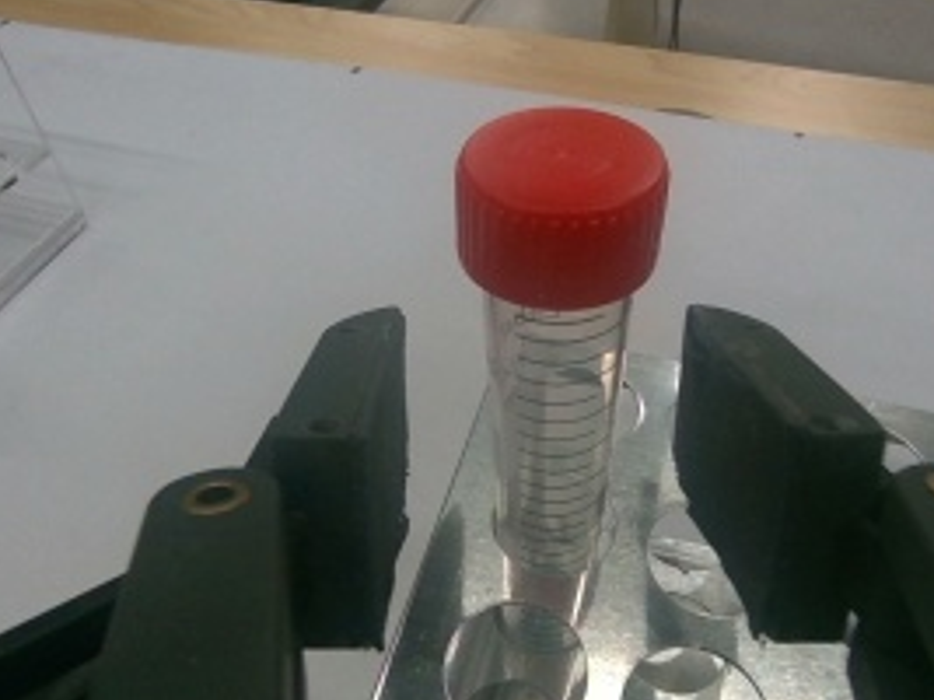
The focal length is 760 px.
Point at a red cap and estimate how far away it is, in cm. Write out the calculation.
Location: (564, 176)
Opposite edges: (460, 210), (662, 210)
Span in the image = 662 − 460 = 202 px
Actual span ≈ 1.9 cm
Depth = focal length × actual span ÷ span in the image = 760 × 1.9 ÷ 202 = 7.1 cm
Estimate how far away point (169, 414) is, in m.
0.223
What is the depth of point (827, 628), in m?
0.077
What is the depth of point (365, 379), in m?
0.083
